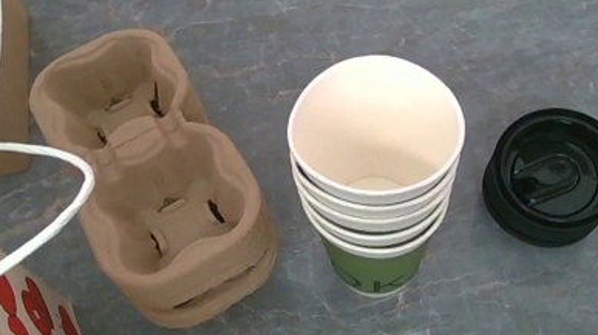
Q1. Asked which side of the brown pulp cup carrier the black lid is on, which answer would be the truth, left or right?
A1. Right.

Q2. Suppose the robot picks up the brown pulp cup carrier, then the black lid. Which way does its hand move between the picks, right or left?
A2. Right.

